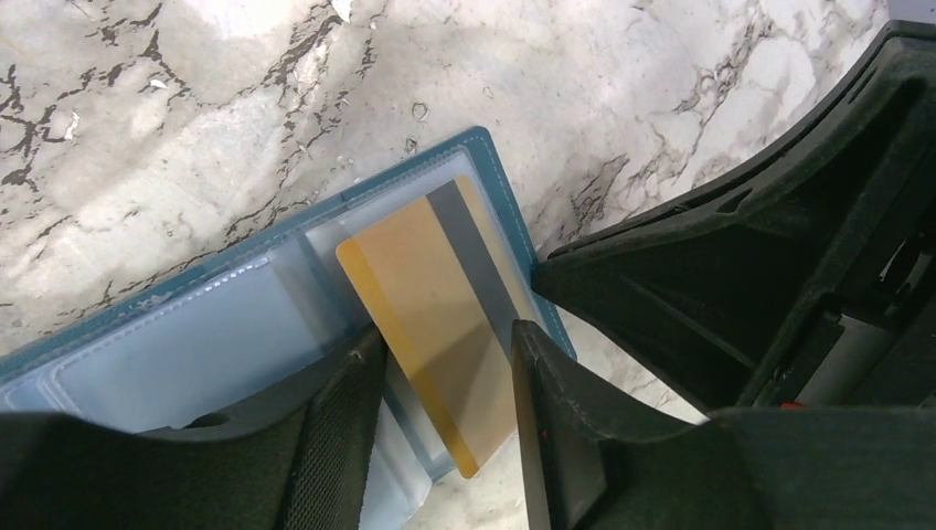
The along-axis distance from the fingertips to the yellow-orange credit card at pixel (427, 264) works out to 16mm.
